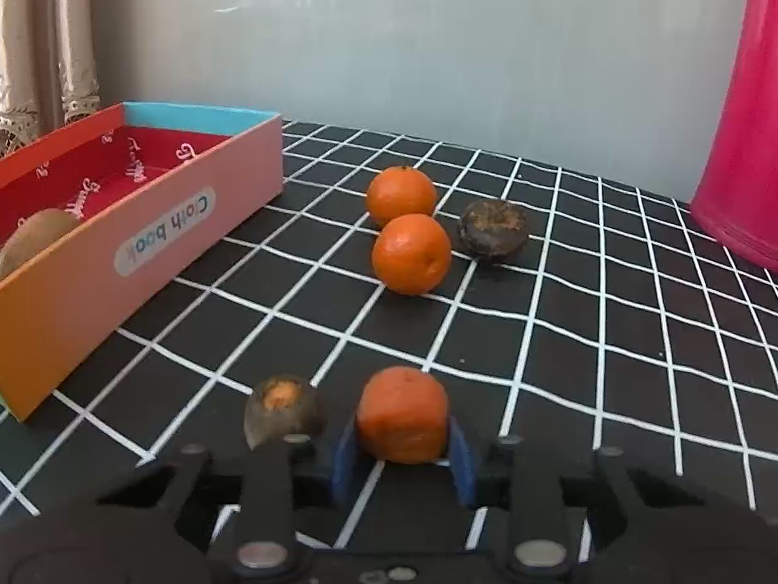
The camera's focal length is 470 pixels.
If this photo were mirrored horizontally, would the dark fruit at (494, 225) appear to the right or left of the kiwi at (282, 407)? Left.
Laying a cloth over one half of the frame, left or right, which half leaves the tall pink plastic thermos jug covered? Right.
To bring the kiwi horizontally closer to the tall pink plastic thermos jug, is moving it rightward in the image the wrong way? No.
If a cord tied at the lens exactly reached the kiwi, would it be too short for the tall pink plastic thermos jug? Yes.
If a sensor reports each object's distance from the lens in meters, which reading would be lower, the kiwi or the dark fruit at (494, 225)? The kiwi.
Of the two sideways gaps around the box at (155, 183), is the gap to the left border the smaller one? Yes.
